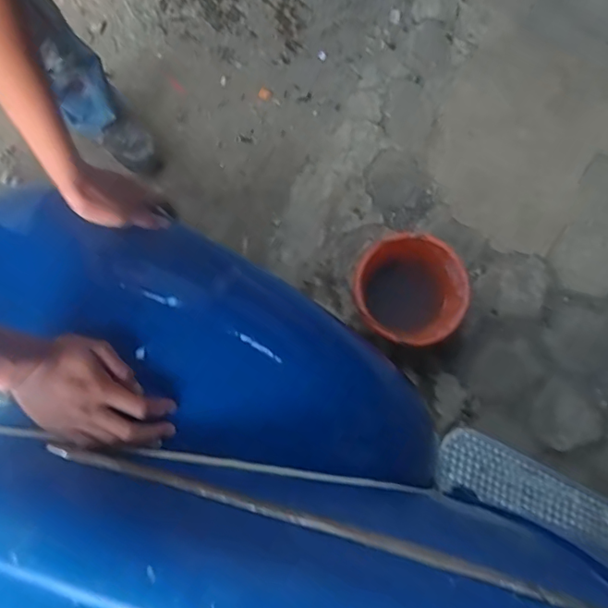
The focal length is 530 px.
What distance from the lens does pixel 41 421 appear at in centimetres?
51.9

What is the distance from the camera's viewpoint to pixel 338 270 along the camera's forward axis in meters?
1.27

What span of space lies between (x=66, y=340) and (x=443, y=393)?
0.94 m

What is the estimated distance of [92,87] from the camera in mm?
1073

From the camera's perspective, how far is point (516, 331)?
1.26 meters

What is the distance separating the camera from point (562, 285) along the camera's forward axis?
129.6 centimetres

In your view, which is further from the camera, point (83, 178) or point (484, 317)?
point (484, 317)

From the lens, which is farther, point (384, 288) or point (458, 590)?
point (384, 288)

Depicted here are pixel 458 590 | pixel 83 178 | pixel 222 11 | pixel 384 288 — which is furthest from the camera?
pixel 222 11

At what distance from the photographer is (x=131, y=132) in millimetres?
1298

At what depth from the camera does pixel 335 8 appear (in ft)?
4.62

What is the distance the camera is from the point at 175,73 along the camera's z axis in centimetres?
134.8

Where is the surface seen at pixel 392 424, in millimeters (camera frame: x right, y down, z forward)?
(138, 188, 821)

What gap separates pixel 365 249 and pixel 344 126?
1.127 feet

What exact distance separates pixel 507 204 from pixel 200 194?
78.7cm

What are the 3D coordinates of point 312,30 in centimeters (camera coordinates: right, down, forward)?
(2.3, -72.9, 140.3)

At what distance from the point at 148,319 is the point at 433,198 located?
869mm

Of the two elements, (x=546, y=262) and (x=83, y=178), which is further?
(x=546, y=262)

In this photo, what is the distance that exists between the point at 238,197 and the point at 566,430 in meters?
0.98

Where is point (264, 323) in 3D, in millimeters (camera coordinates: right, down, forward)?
(-52, 27, 702)

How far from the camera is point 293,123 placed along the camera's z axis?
1396 mm

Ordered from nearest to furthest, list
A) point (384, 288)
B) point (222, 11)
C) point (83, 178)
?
point (83, 178), point (384, 288), point (222, 11)

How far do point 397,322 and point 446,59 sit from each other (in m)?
0.74
